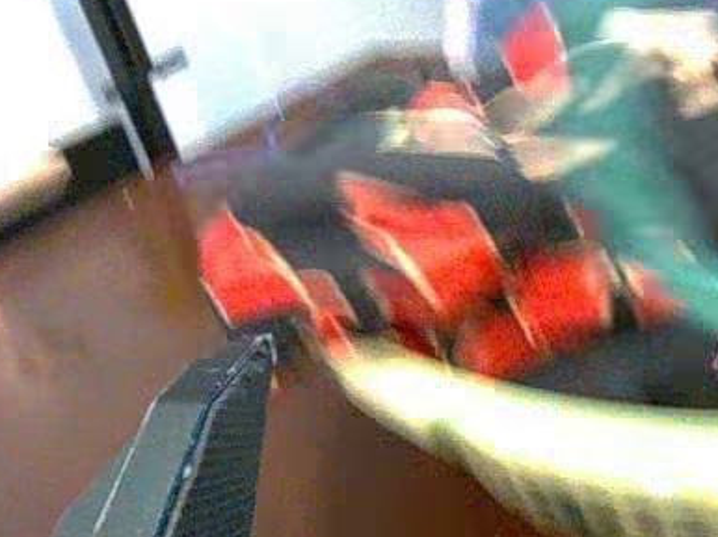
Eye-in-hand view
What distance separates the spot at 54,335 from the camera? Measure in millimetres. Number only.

465

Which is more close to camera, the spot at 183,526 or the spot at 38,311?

spot at 183,526

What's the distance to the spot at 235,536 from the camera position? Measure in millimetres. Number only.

91

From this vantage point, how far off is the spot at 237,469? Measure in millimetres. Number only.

93

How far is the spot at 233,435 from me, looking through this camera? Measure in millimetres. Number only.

92

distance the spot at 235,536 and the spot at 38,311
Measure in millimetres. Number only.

459

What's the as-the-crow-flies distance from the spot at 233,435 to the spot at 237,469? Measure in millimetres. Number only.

4

